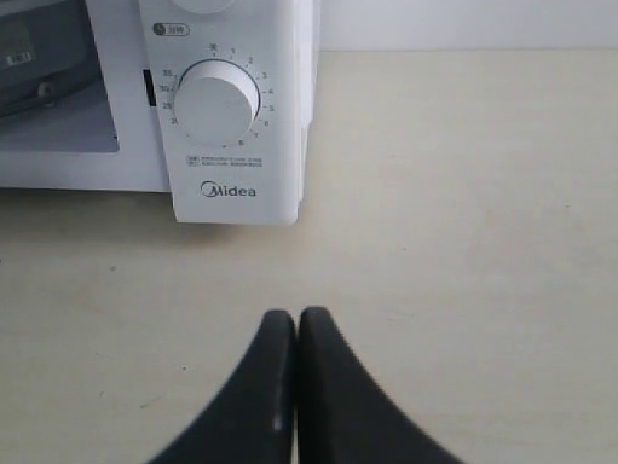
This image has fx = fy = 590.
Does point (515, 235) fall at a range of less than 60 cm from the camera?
yes
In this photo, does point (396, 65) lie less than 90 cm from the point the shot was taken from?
yes
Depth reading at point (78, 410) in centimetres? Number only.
30.5
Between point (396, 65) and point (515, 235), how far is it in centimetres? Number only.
28.1
